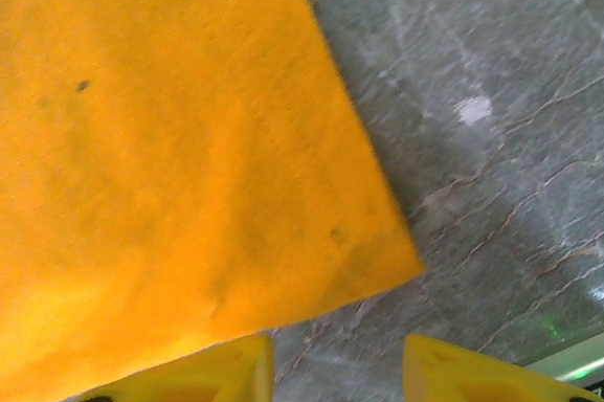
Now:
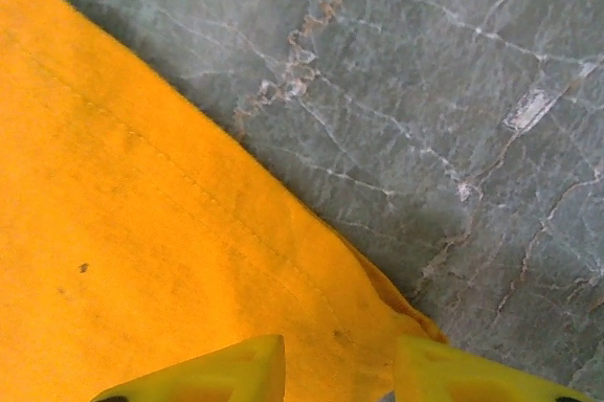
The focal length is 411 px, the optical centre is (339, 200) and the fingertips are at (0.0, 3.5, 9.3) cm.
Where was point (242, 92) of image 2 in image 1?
out of view
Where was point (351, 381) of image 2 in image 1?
[329, 281]
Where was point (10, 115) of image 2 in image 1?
out of view
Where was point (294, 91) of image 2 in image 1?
out of view
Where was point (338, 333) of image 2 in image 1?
[337, 231]
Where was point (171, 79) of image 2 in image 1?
out of view
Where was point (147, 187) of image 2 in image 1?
[194, 19]
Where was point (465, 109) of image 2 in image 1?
[524, 59]
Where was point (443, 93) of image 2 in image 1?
[513, 36]
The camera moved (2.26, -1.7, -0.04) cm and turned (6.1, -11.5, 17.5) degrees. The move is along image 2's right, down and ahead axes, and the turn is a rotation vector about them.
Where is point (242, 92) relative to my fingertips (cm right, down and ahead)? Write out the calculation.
Same point in image 1: out of view, so can't triangulate
Depth ≈ 8.6 cm
Right of the camera = (x − centre x) × depth ÷ focal length = (242 − 339) × 8.6 ÷ 411 = -2.0 cm
Down from the camera = (y − centre y) × depth ÷ focal length = (92 − 200) × 8.6 ÷ 411 = -2.3 cm
Offset = (right, down, depth) − fingertips = (-2.0, -2.3, 8.6) − (0.0, 3.5, 9.3) = (-2.0, -5.8, -0.7) cm
Between the fingers? no
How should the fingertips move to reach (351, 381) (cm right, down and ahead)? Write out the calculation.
Same point in image 1: (329, 281)
Lens distortion: small
Without the rotation = (329, 281) rotated by (-6.1, 11.5, -17.5) degrees = (445, 316)
Shift in x = 445 − 351 = 94 px
Pixels from centre = 445 − 339 = 106 px
Depth = (focal length × move right − pixels from centre × move ahead) ÷ shift = (411 × 2.26 − 106 × (-0.04)) ÷ 94 = (928.86 − (-4.24)) ÷ 94 = 933.1 ÷ 94 = 9.9 cm
Right of the camera = (x − centre x) × depth ÷ focal length = (351 − 339) × 9.9 ÷ 411 = 0.3 cm
Down from the camera = (y − centre y) × depth ÷ focal length = (381 − 200) × 9.9 ÷ 411 = 4.4 cm
Offset = (right, down, depth) − fingertips = (0.3, 4.4, 9.9) − (0.0, 3.5, 9.3) = (0.3, 0.9, 0.6) cm
Between the fingers? maybe
